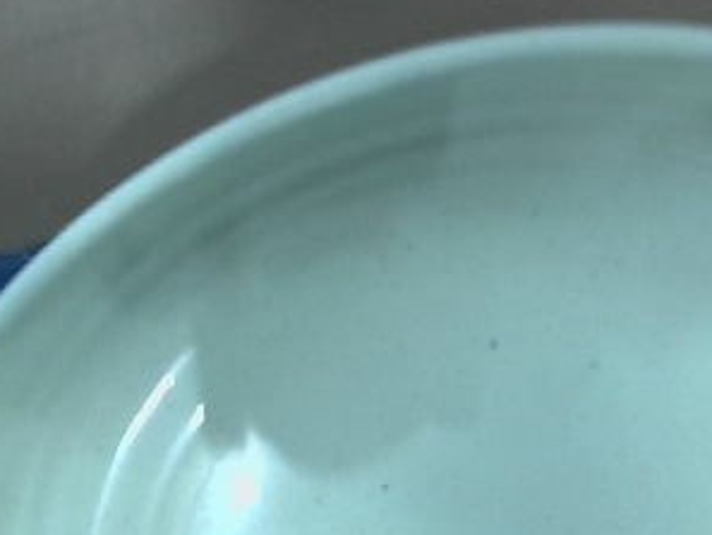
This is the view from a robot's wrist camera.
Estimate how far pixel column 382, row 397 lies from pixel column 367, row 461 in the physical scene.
about 0.012 meters
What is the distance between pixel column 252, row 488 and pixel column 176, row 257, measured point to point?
about 0.044 meters
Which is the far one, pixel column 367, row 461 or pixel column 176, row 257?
pixel column 367, row 461
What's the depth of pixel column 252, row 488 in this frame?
about 0.172 meters
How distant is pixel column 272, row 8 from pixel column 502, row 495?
about 0.084 meters
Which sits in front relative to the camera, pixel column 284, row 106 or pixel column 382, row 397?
pixel column 284, row 106
